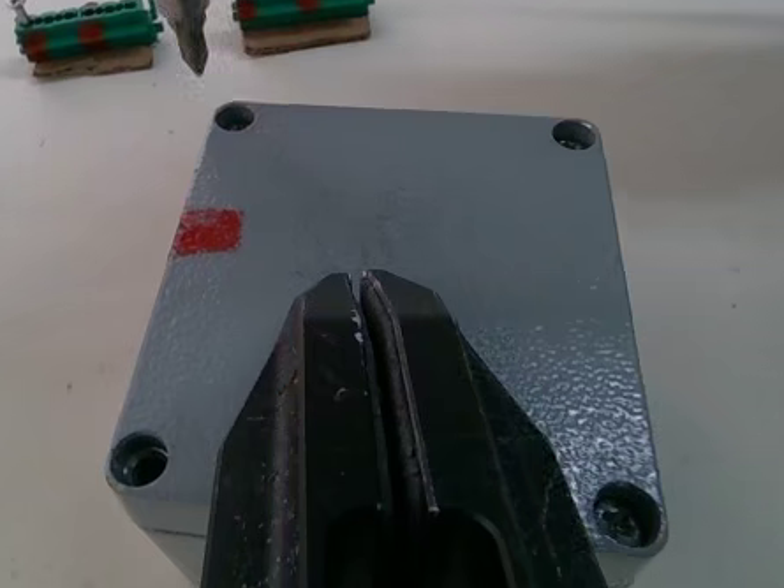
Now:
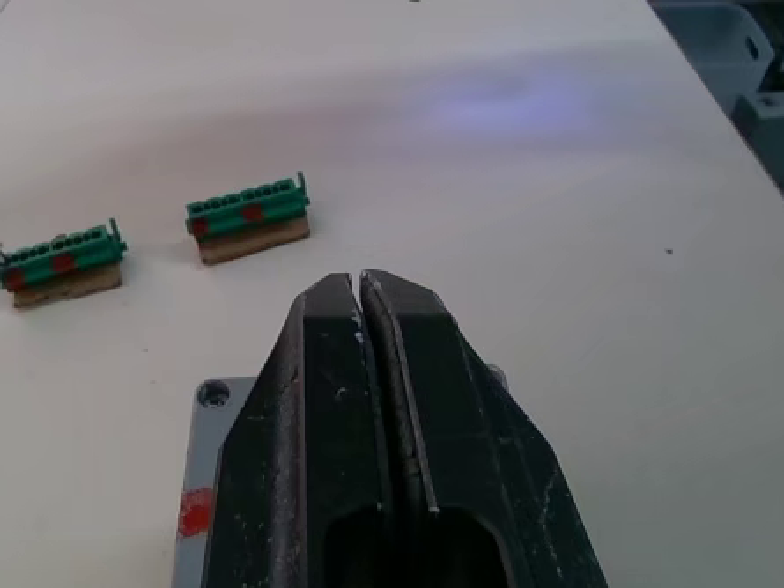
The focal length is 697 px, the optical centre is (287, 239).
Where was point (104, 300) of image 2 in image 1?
[133, 80]
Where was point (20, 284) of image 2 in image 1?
[42, 51]
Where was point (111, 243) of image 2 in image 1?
[146, 19]
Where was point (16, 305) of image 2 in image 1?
[36, 74]
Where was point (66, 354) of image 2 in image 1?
[83, 129]
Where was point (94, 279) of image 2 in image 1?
[123, 57]
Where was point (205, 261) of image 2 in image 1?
[248, 51]
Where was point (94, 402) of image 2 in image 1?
[108, 177]
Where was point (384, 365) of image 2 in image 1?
on the gripper
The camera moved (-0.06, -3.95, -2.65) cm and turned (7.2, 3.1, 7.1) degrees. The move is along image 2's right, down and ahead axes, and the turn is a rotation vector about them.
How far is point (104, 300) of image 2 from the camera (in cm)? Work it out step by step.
Match in image 1: (133, 80)
Lens distortion: small
Corrected for the turn = (133, 80) rotated by (-7.2, -3.1, -7.1) degrees = (83, 191)
Shift in y = 191 - 300 = -109 px
Pixels from centre = 191 - 239 = -48 px
Depth = (focal length * move down - pixels from centre * move ahead) / shift = (697 * (-3.95) - (-48) * (-2.65)) / (-109) = (-2753.15 - 127.2) / (-109) = -2880.35 / (-109) = 26.4 cm
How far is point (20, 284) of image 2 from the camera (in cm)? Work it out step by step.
Match in image 1: (42, 51)
Lens distortion: small
Corrected for the turn = (42, 51) rotated by (-7.2, -3.1, -7.1) degrees = (-11, 173)
Shift in y = 173 - 284 = -111 px
Pixels from centre = 173 - 239 = -66 px
Depth = (focal length * move down - pixels from centre * move ahead) / shift = (697 * (-3.95) - (-66) * (-2.65)) / (-111) = (-2753.15 - 174.9) / (-111) = -2928.05 / (-111) = 26.4 cm
